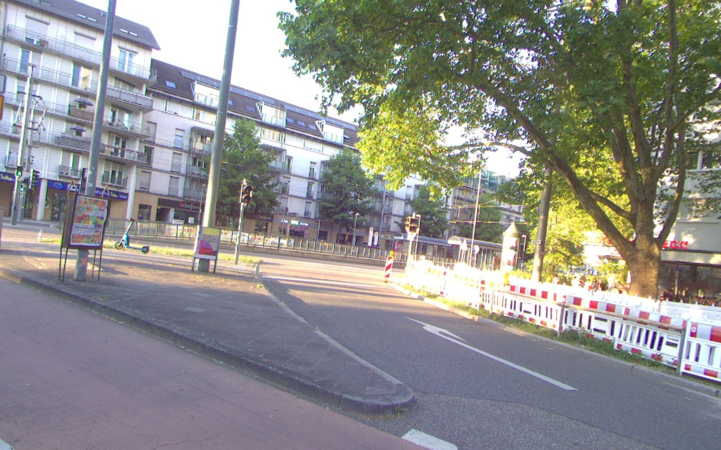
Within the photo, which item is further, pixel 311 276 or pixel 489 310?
pixel 311 276

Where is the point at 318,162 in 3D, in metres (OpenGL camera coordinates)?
(-6.07, 8.68, -63.49)

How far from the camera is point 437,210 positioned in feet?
223

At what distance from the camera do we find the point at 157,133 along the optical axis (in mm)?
51170

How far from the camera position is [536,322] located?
1131cm

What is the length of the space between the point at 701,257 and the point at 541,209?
930 centimetres

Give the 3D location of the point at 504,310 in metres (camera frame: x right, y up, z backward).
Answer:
(4.13, -2.36, -12.38)

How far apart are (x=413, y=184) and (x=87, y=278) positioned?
67.9m

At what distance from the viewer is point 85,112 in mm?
43152

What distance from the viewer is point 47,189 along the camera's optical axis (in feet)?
148

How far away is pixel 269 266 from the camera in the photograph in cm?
2004

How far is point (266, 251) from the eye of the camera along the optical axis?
31.8 meters

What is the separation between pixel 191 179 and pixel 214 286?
46852mm

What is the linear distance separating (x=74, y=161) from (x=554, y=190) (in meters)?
43.8

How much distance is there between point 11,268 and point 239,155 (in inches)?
1658

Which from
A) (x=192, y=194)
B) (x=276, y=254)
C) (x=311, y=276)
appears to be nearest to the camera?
(x=311, y=276)

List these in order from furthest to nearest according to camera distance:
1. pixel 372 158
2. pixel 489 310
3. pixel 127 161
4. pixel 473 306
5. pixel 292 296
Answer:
pixel 127 161 > pixel 372 158 > pixel 473 306 > pixel 489 310 > pixel 292 296

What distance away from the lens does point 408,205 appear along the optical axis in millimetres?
74035

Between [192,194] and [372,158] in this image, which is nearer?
[372,158]

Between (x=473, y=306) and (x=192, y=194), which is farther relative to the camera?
(x=192, y=194)

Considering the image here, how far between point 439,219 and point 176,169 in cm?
3757

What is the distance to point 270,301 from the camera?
8.94 meters

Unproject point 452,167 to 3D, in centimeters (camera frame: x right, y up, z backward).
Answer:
(498, 297, -2382)
